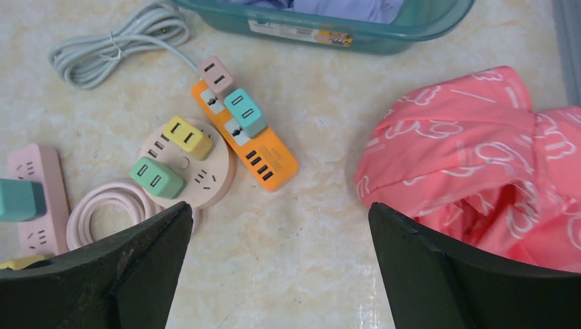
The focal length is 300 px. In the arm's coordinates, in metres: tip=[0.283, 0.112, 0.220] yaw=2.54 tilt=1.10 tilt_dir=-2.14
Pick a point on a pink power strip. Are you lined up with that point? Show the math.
Pink power strip: pixel (33, 161)
Where the gripper would land if lowered straight down: (294, 223)
Offset right in the image ~ -0.307 m
Offset up in the image ~ 0.069 m
Image right, in the arm's axes = (cos(yaw), sin(yaw)) = (cos(2.54), sin(2.54)) = (-0.824, 0.566)
Image up, in the arm's axes = (-sin(yaw), cos(yaw)) = (-0.566, -0.824)
Move = offset right * image right + offset up * image up = -0.307 * (-0.824, 0.566) + 0.069 * (-0.566, -0.824) = (0.214, -0.231) m
New position = tip + move = (0.283, 0.112) + (0.214, -0.231) = (0.497, -0.119) m
Distance to move = sqrt(0.214**2 + (-0.231)**2) = 0.315 m
Lined up (within 0.02 m)? 0.315 >= 0.02, so no
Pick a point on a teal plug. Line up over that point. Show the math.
Teal plug: pixel (22, 205)
Where the gripper would land if lowered straight down: (294, 223)
Offset right in the image ~ -0.280 m
Offset up in the image ~ 0.014 m
Image right, in the arm's axes = (cos(yaw), sin(yaw)) = (cos(2.54), sin(2.54)) = (-0.824, 0.566)
Image up, in the arm's axes = (-sin(yaw), cos(yaw)) = (-0.566, -0.824)
Move = offset right * image right + offset up * image up = -0.280 * (-0.824, 0.566) + 0.014 * (-0.566, -0.824) = (0.223, -0.170) m
New position = tip + move = (0.283, 0.112) + (0.223, -0.170) = (0.506, -0.058) m
Distance to move = sqrt(0.223**2 + (-0.170)**2) = 0.280 m
Lined up already (within 0.02 m)? 0.280 >= 0.02, so no
